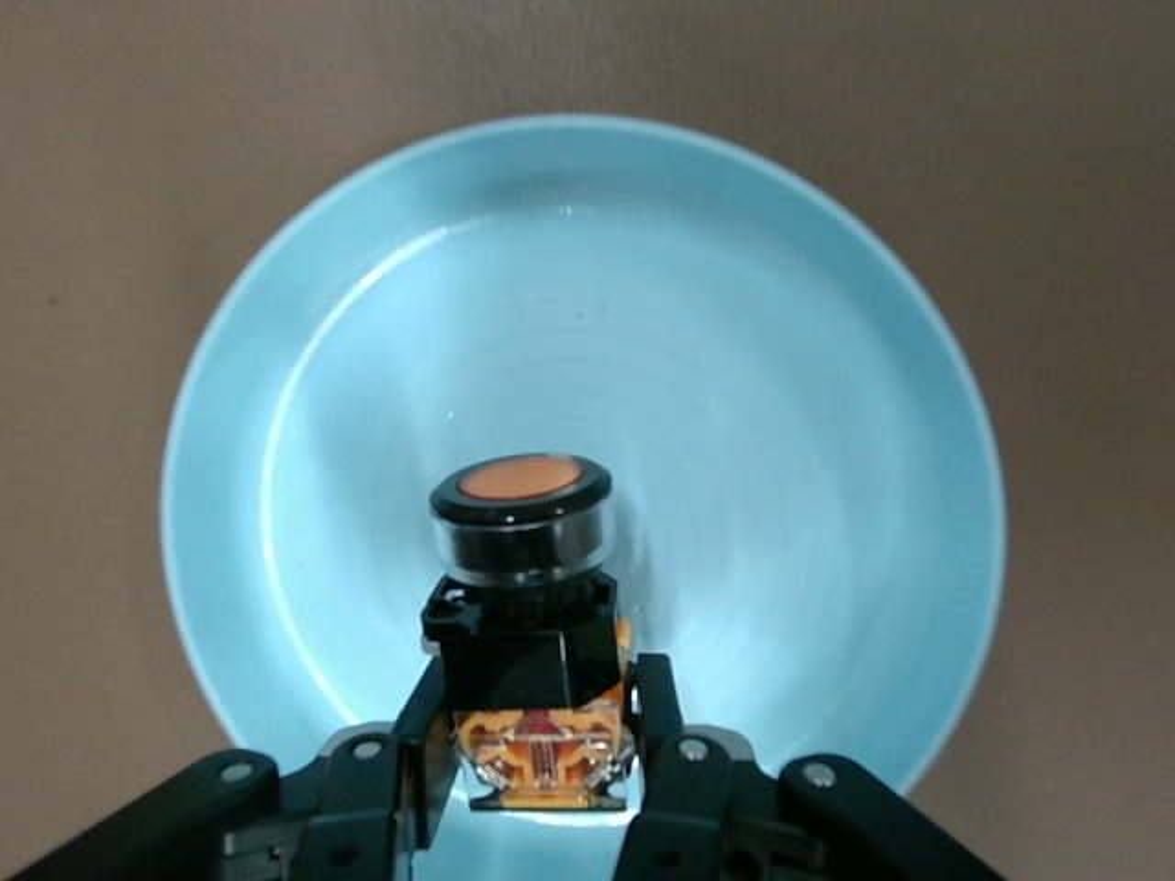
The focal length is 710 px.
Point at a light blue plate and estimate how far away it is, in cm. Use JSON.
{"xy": [621, 292], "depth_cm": 15.9}
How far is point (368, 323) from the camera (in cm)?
16.3
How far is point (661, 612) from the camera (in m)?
0.172
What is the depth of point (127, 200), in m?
0.171
